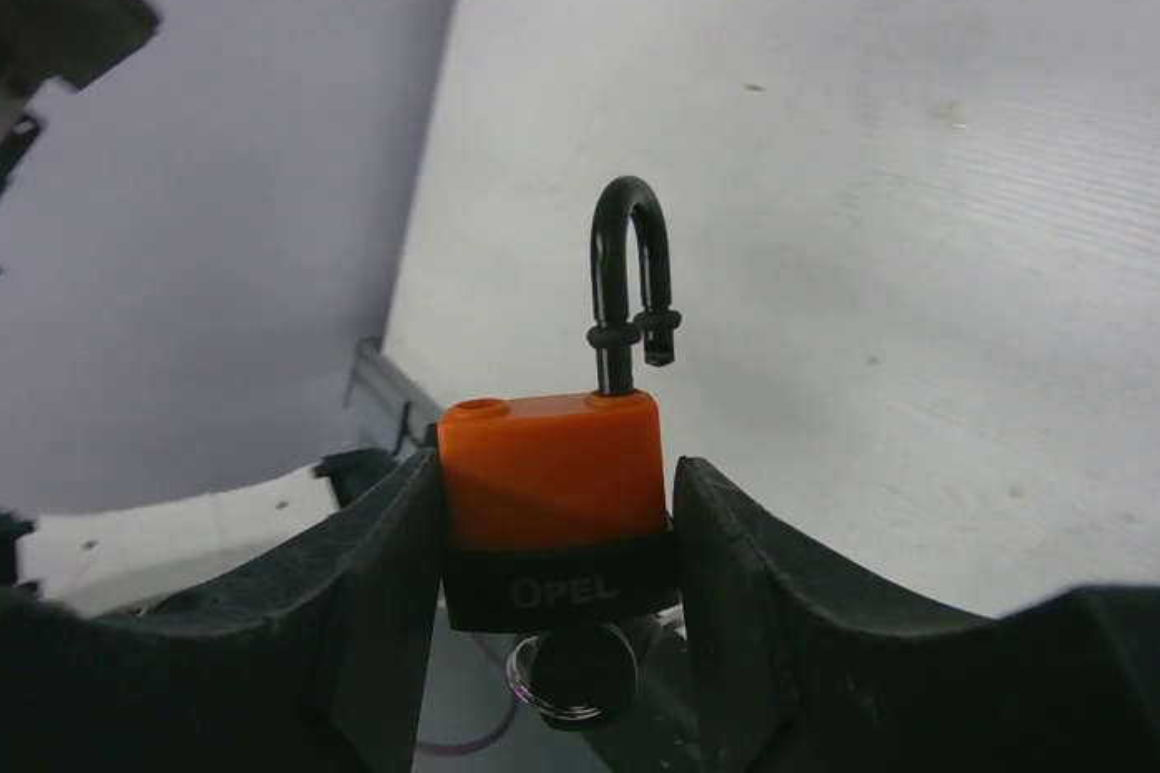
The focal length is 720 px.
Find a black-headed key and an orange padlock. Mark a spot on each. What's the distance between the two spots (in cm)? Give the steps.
Black-headed key: pixel (575, 672), depth ≈ 13.3 cm
Orange padlock: pixel (550, 466), depth ≈ 13.1 cm
Offset in the image plane ≈ 3.9 cm
Depth offset = 13.3 − 13.1 = 0.2 cm
Straight-line distance = √(offset in the image plane² + depth offset²) = √(3.9² + 0.2²) = 3.9 cm
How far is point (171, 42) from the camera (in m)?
0.618
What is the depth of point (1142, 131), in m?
0.299
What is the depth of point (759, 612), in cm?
7.8
